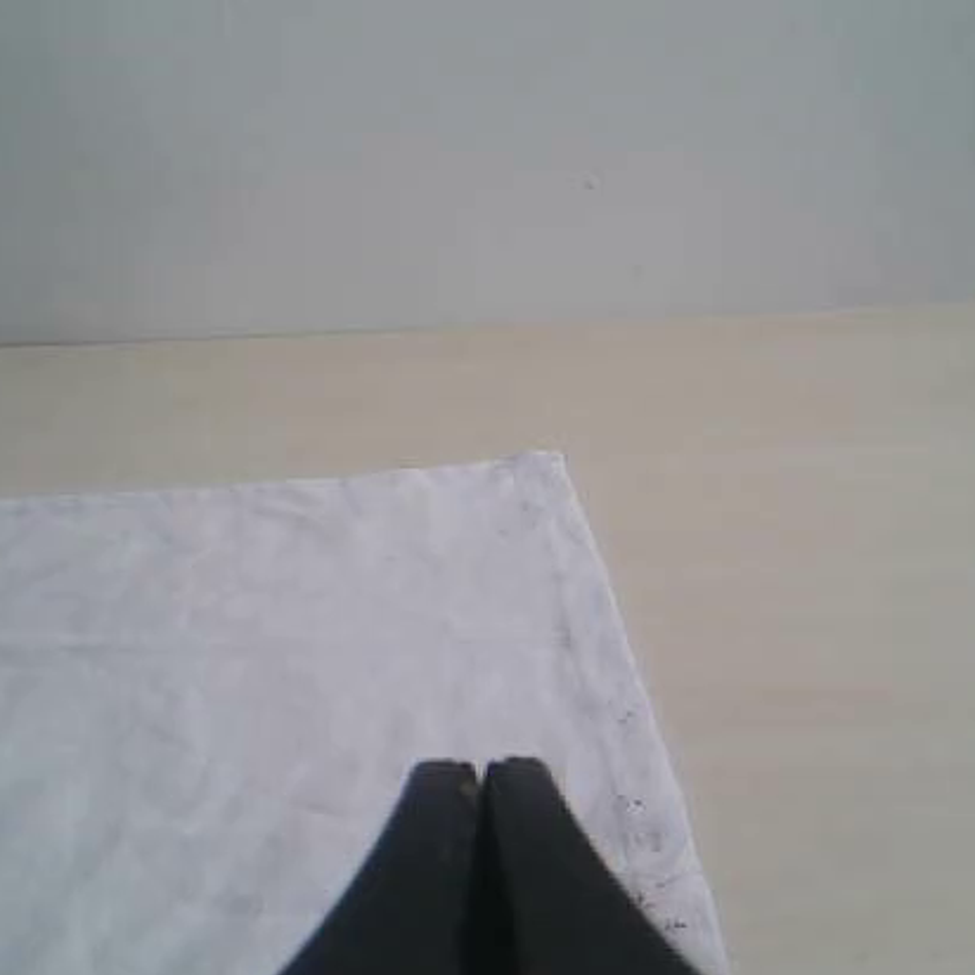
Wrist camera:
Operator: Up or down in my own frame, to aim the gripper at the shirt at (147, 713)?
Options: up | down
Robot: down
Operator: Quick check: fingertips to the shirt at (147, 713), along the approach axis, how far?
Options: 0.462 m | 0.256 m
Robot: 0.256 m
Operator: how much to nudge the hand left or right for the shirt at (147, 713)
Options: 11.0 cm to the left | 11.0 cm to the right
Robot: 11.0 cm to the left
